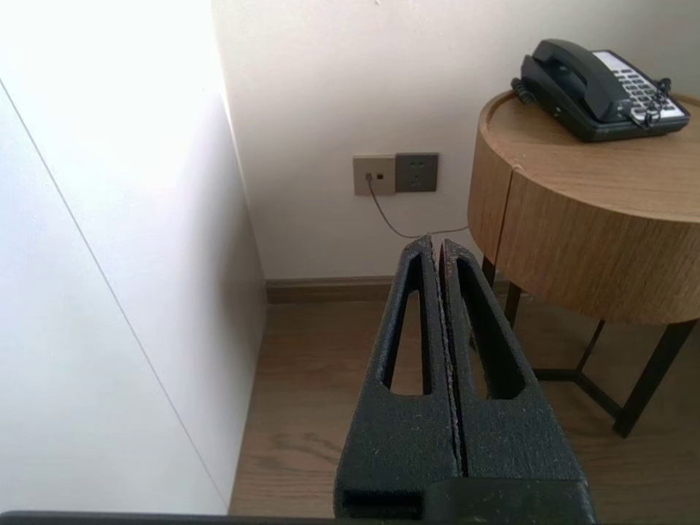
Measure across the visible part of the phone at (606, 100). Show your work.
Actual span ≈ 23.7 cm
Endpoints: (523, 59), (670, 131)
Span in pixels = √((670 − 523)² + (131 − 59)²) = 164 px
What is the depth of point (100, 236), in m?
0.435
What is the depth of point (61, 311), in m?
0.376
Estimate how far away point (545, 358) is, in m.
1.118
